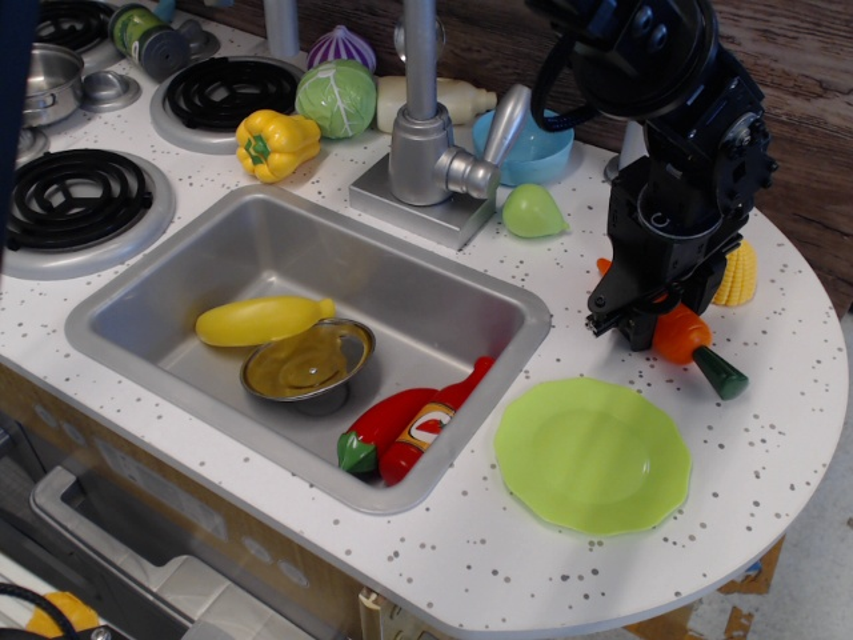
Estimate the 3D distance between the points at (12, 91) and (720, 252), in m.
0.387
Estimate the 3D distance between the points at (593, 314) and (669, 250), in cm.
5.5
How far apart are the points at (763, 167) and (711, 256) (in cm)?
8.9
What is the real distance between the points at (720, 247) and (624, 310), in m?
0.066
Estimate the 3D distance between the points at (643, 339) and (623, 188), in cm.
9.6
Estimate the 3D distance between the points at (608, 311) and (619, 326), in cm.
2.8
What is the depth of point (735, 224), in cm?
43.2
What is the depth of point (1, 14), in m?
0.118
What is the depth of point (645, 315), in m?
0.430
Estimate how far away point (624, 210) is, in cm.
41.1
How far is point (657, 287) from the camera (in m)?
0.419
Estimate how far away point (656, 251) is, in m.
0.405
